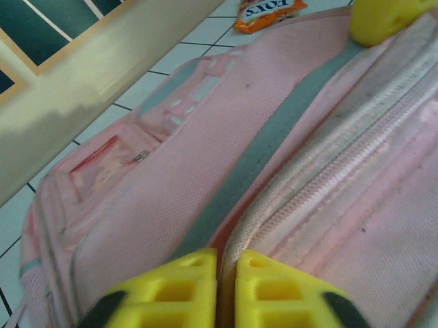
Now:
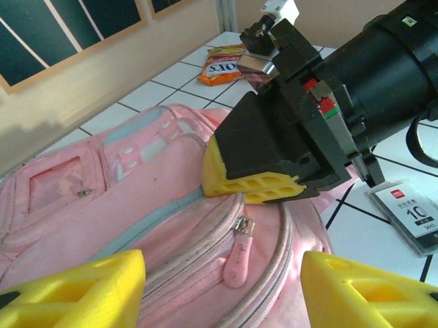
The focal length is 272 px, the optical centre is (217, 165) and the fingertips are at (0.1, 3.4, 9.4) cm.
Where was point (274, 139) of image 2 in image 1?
out of view
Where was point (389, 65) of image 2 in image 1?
out of view
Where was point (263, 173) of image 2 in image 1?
out of view
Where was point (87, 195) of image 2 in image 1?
[147, 156]
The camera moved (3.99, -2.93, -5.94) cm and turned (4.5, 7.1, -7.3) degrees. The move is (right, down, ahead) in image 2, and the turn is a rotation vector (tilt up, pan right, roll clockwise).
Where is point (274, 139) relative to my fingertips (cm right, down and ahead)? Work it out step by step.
Same point in image 1: out of view, so can't triangulate
Depth by eye ≈ 14.4 cm
Right of the camera = (x - centre x) * depth / focal length = (274 - 217) * 14.4 / 272 = 3.0 cm
Down from the camera = (y - centre y) * depth / focal length = (139 - 165) * 14.4 / 272 = -1.4 cm
Offset = (right, down, depth) - fingertips = (3.0, -1.4, 14.4) - (0.1, 3.4, 9.4) = (2.9, -4.8, 5.0) cm
Between the fingers? no
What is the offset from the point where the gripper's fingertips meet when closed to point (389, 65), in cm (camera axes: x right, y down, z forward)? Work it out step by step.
Same point in image 1: out of view, so can't triangulate
Depth by eye ≈ 12.6 cm
Right of the camera = (x - centre x) * depth / focal length = (389 - 217) * 12.6 / 272 = 8.0 cm
Down from the camera = (y - centre y) * depth / focal length = (65 - 165) * 12.6 / 272 = -4.6 cm
Offset = (right, down, depth) - fingertips = (8.0, -4.6, 12.6) - (0.1, 3.4, 9.4) = (7.9, -8.0, 3.2) cm
Between the fingers? no
